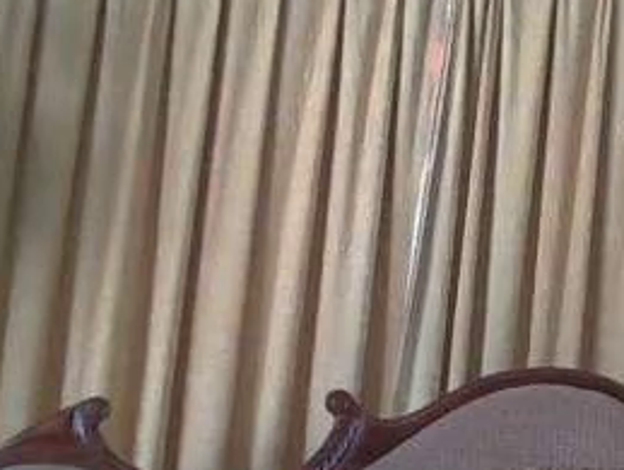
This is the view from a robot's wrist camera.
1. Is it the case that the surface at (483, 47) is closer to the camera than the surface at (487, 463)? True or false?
False.
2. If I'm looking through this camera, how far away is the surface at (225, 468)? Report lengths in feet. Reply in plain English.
It's about 8.6 ft away.
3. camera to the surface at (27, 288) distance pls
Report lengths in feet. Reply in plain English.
That's 9.1 ft.
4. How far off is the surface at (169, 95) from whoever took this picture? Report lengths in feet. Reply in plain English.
That's 9.3 ft.
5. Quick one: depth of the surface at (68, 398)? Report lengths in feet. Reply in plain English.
Close to 8.9 ft.
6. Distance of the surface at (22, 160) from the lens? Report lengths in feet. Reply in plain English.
That's 9.3 ft.
